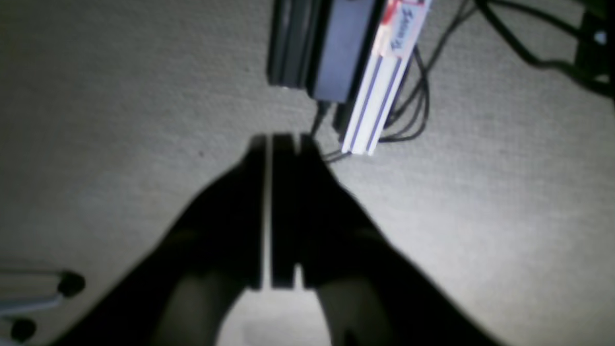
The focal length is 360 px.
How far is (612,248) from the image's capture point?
99.2cm

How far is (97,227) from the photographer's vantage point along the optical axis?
2.866 ft

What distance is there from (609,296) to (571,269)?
9.01 inches

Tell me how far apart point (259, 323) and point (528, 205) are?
87.7 cm

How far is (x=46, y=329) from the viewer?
3.882 feet

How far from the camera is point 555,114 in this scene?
731 millimetres

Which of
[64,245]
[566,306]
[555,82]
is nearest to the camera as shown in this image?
[555,82]

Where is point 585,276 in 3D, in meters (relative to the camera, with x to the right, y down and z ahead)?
(0.800, 0.302, 1.070)

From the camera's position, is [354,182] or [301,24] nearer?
[301,24]

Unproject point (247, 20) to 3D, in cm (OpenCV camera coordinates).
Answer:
(-9.8, -24.3, 57.9)

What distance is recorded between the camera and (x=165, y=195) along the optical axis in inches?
32.01

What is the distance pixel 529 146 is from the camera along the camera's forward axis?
775 millimetres

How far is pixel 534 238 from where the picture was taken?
3.149ft

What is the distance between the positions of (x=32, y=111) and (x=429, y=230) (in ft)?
3.026

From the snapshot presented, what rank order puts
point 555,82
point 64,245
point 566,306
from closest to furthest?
point 555,82
point 64,245
point 566,306

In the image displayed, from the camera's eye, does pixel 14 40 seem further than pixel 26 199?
No

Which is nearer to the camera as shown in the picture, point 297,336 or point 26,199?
point 26,199

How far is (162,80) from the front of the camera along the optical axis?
2.088 ft

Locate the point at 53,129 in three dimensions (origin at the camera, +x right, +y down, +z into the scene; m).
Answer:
(-0.515, -0.088, 0.691)

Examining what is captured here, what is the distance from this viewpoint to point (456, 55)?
2.107ft

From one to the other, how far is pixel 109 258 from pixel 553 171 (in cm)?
112.4

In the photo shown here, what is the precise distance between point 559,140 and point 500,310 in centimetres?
65.8

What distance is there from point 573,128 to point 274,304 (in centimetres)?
89.9
